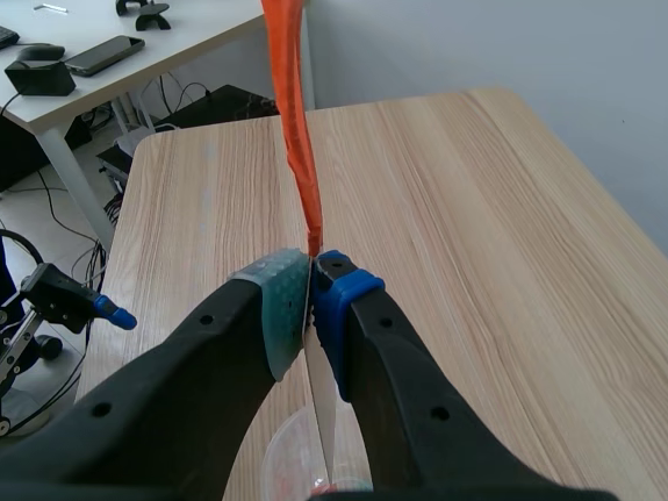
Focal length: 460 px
For this image, is the surface at (367,50) less than 700 mm away from the camera?
A) No
B) Yes
A) No
which is deeper the desk near (78,27) or the surface at (124,284)
A) the desk near (78,27)
B) the surface at (124,284)
A) the desk near (78,27)
What's the as-the-crow-flies distance from the desk near (78,27) to the surface at (124,284)?
A) 811 mm
B) 469 mm
C) 271 mm
A) 811 mm
For this image, determine the depth of the surface at (629,324).
A) 112 mm
B) 786 mm
C) 410 mm
D) 214 mm
C) 410 mm
Find the distance between the surface at (645,97) and the camera.
A) 600 mm
B) 1192 mm
A) 600 mm
How far are the surface at (367,50) and the surface at (545,391) from each other?
A) 1954 mm
B) 8775 mm
C) 922 mm
D) 4141 mm
C) 922 mm
